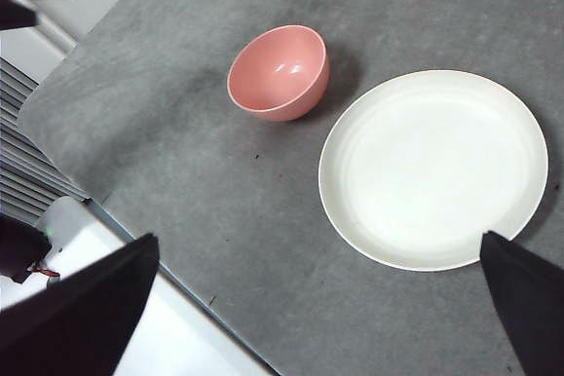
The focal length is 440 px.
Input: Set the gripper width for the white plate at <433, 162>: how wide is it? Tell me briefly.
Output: The white plate at <433, 162> has a width of 20.1cm.
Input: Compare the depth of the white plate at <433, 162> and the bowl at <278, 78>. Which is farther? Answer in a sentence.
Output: Of the two, the white plate at <433, 162> and the bowl at <278, 78>, the farther is the bowl.
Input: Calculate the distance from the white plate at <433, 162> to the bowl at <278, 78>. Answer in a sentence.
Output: The 3D distance between the white plate at <433, 162> and the bowl at <278, 78> comes to 22.7cm.
